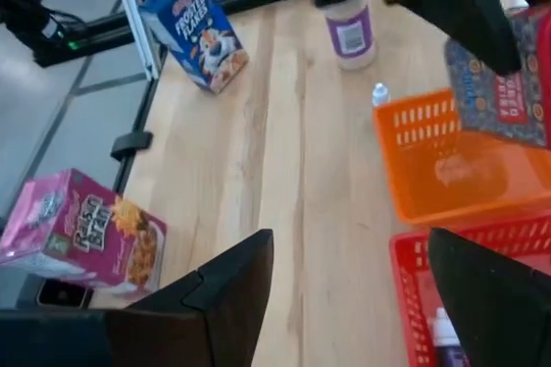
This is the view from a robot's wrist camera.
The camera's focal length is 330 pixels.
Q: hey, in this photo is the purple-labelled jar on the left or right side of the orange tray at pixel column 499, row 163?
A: left
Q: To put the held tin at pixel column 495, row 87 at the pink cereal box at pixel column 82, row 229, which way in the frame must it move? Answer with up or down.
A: down
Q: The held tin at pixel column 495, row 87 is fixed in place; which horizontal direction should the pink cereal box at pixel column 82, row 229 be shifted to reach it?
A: right
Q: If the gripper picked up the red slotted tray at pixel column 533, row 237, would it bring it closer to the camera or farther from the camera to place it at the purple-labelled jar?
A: farther
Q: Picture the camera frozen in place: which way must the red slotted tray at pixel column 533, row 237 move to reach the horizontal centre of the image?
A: left
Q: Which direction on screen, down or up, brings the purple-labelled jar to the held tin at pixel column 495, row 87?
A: down
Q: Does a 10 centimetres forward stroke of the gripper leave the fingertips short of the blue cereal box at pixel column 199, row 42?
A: yes
